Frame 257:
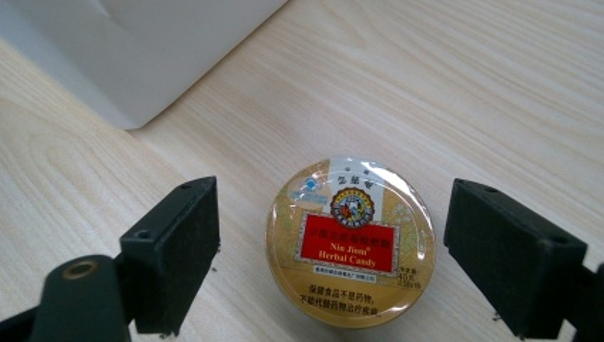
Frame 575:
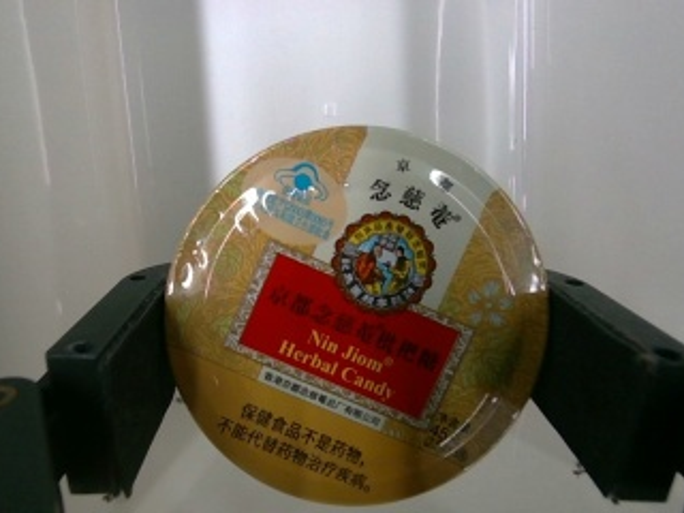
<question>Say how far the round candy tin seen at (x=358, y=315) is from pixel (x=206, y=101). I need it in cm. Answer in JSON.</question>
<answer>{"estimate_cm": 12.6}</answer>
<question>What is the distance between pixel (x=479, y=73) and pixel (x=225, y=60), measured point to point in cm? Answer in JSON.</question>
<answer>{"estimate_cm": 9.7}</answer>
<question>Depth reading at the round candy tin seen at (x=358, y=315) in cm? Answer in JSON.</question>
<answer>{"estimate_cm": 8.2}</answer>
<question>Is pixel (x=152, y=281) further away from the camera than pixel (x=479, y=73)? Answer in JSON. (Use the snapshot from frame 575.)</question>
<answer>{"estimate": false}</answer>
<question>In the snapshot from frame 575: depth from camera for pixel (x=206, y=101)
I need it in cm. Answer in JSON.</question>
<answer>{"estimate_cm": 17.2}</answer>
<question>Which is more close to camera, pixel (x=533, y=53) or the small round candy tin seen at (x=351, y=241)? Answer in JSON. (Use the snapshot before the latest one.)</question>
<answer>{"estimate": "small round candy tin seen at (x=351, y=241)"}</answer>
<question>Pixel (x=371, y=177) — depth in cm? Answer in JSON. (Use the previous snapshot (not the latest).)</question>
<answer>{"estimate_cm": 13.5}</answer>
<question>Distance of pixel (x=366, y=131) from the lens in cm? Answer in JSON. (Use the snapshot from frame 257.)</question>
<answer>{"estimate_cm": 17.2}</answer>
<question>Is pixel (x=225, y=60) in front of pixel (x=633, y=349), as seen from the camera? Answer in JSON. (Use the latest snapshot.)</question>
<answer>{"estimate": false}</answer>
